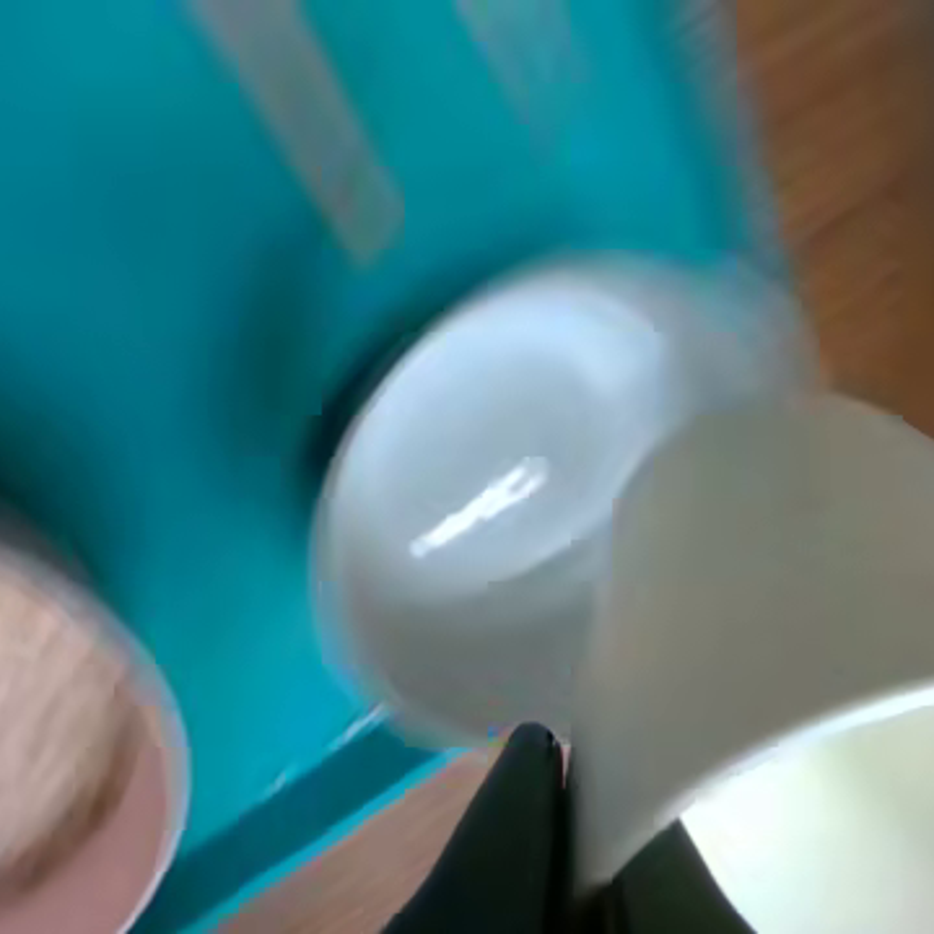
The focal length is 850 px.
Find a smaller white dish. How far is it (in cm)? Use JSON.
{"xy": [522, 411], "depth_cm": 22.5}
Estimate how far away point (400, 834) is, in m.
0.26
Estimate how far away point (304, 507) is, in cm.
21.3
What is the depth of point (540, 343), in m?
0.22
